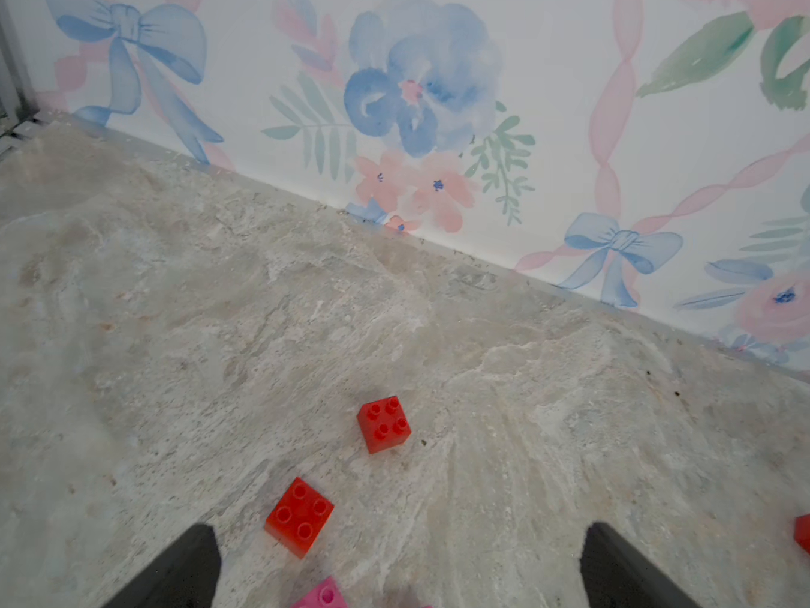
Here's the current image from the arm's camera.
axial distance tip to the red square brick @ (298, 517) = 10.9 cm
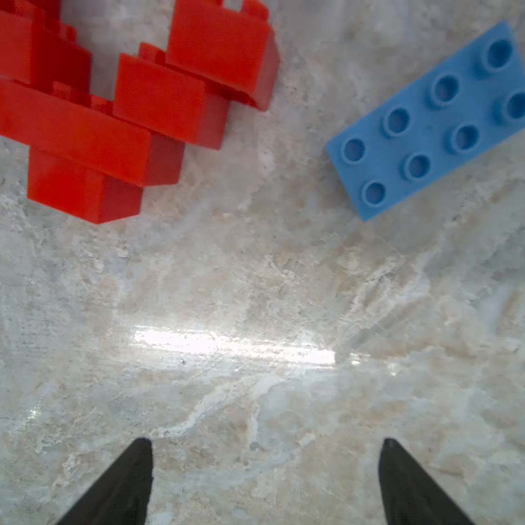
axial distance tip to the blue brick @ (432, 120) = 5.7 cm
